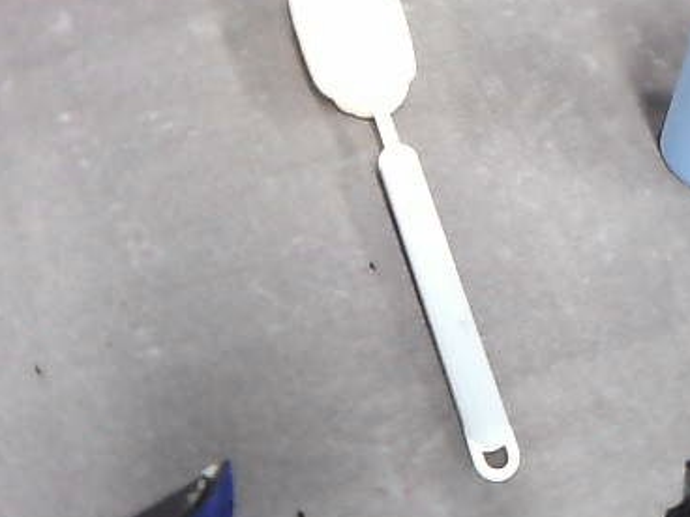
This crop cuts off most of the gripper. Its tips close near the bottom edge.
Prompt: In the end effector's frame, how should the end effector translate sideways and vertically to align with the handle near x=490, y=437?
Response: 0.014 m right, then 0.099 m down.

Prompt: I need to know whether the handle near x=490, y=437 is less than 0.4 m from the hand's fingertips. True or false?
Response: True.

